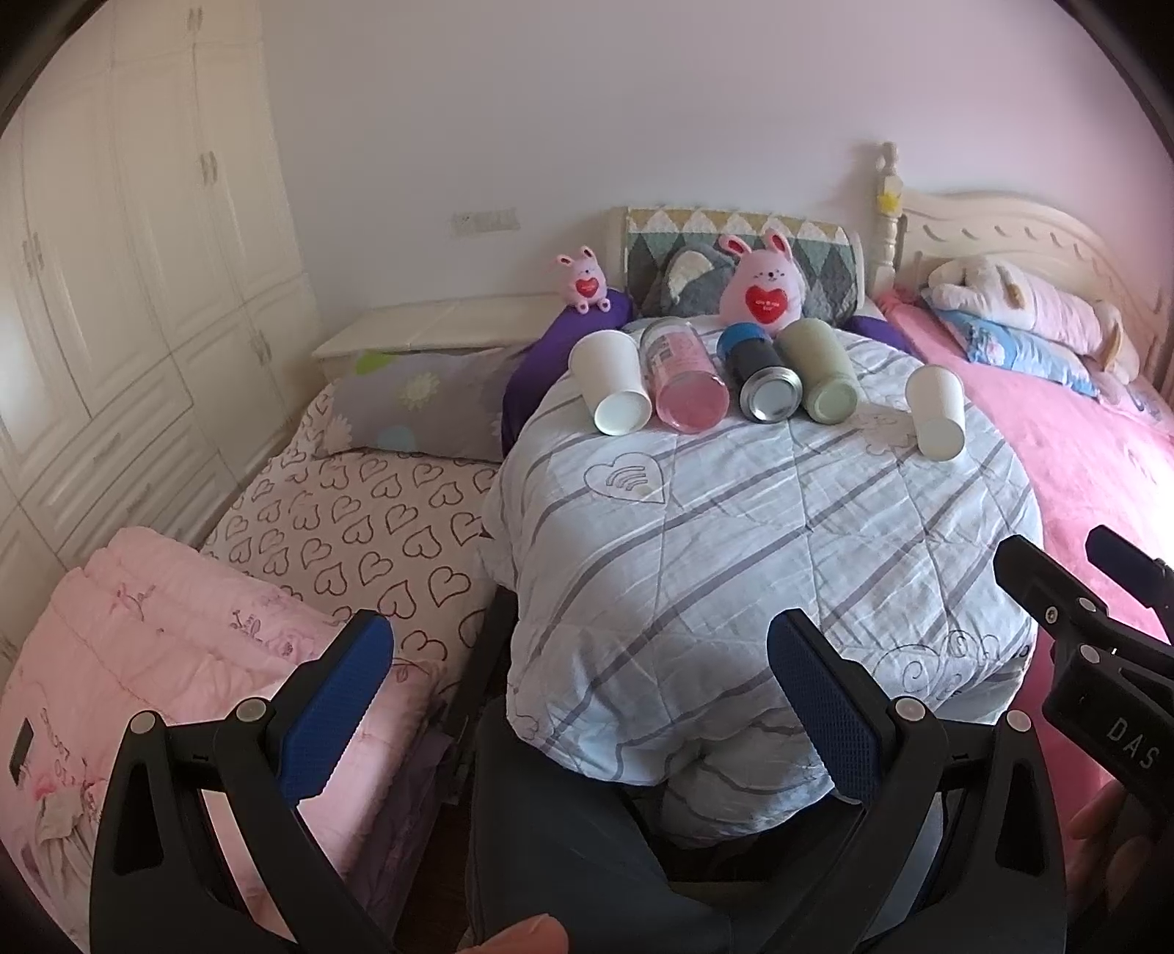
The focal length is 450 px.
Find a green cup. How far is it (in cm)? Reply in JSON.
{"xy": [819, 371], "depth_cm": 37.4}
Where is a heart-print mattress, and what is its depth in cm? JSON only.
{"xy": [353, 529], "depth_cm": 94.8}
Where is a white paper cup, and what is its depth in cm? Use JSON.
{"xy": [613, 386], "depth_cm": 37.4}
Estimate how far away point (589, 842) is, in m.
0.30
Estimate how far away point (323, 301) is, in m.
1.68
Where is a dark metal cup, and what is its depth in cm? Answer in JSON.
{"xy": [764, 379], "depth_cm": 37.3}
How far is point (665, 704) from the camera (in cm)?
27.9
